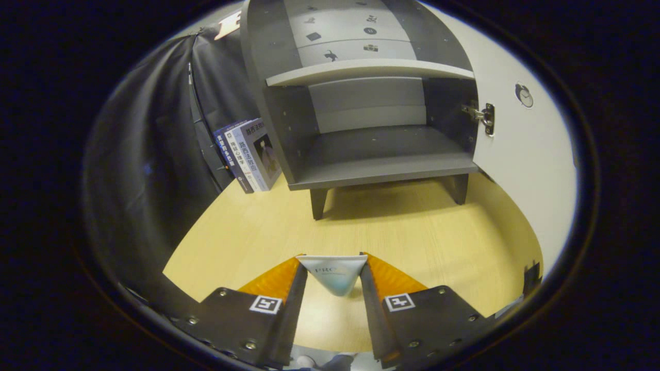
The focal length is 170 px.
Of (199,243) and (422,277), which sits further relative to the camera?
(199,243)

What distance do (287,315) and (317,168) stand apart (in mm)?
295

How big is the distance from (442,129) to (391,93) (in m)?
0.187

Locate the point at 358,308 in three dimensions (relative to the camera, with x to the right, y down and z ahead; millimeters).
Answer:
(36, 202, 196)

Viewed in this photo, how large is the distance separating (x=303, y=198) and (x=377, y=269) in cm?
38.4

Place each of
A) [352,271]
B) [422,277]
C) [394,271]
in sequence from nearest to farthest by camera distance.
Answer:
[394,271]
[352,271]
[422,277]

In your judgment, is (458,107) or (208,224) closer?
(458,107)

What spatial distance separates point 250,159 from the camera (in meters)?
0.465

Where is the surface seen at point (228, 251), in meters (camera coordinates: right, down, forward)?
(-0.272, 0.175, 0.350)

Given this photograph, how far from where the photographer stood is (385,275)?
9.9cm

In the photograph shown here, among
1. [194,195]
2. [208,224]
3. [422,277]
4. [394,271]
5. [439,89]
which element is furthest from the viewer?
[194,195]

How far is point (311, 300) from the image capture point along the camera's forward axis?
0.222m

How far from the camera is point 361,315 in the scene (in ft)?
0.605

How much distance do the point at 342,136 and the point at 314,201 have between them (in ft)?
0.749

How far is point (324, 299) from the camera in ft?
0.723

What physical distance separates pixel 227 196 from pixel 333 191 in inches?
18.05

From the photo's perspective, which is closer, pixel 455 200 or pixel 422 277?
pixel 422 277

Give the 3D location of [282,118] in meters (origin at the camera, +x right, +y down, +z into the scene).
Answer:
(-0.089, -0.146, 0.257)

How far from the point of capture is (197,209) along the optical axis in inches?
26.99

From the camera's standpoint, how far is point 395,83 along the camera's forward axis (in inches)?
14.32

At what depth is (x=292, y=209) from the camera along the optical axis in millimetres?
440

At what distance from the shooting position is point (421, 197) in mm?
374

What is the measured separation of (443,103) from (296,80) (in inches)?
13.14
